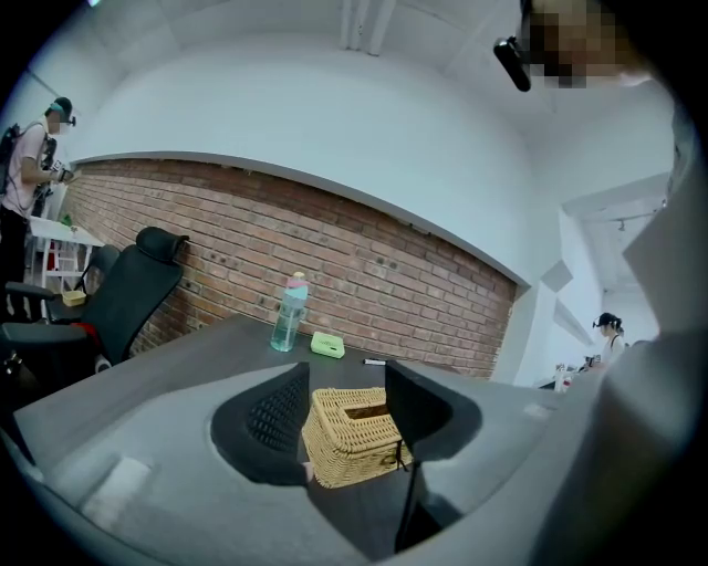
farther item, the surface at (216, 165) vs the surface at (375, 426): The surface at (216, 165)
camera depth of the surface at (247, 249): 704 millimeters
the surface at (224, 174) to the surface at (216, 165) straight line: 96 millimeters
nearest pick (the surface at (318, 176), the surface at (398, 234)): The surface at (318, 176)
